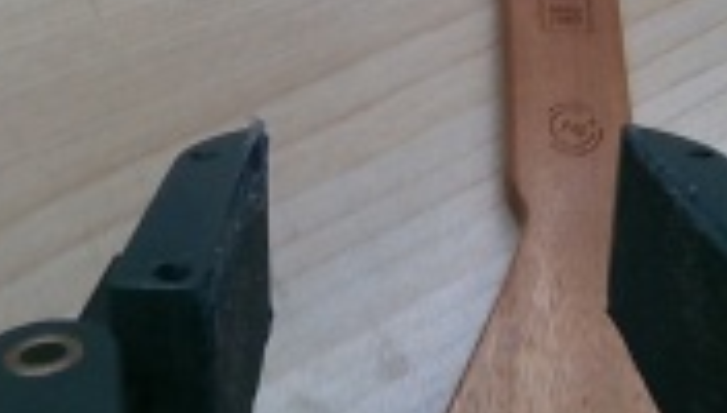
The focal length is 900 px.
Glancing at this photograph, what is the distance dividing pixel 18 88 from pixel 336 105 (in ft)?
0.219

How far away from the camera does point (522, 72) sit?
18.0 cm

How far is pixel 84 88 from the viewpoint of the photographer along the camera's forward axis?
186 millimetres

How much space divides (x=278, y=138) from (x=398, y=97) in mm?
27

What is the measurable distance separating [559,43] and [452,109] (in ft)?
0.084

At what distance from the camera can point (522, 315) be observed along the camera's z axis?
158 millimetres

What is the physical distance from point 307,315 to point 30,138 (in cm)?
6.8

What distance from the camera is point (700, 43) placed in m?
0.196

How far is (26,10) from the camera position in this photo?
195 millimetres

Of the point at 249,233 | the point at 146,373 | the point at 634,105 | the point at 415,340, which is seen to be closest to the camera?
the point at 146,373

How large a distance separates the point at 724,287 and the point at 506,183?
98mm

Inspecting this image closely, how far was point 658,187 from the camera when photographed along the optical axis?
0.092 meters

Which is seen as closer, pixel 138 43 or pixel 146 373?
pixel 146 373

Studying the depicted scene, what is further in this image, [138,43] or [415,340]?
[138,43]

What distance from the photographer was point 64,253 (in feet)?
0.553

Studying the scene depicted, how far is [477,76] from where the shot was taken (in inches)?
7.47

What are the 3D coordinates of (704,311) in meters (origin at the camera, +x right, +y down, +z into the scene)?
(0.031, 0.009, 0.083)

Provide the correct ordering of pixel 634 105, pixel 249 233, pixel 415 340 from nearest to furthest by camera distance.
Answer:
pixel 249 233 → pixel 415 340 → pixel 634 105

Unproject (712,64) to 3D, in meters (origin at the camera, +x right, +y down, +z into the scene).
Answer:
(0.076, -0.031, 0.193)

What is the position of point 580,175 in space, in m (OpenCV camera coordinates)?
(0.041, -0.006, 0.169)

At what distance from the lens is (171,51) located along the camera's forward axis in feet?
0.626

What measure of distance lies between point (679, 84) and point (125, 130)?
116 mm

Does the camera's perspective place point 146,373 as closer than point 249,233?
Yes
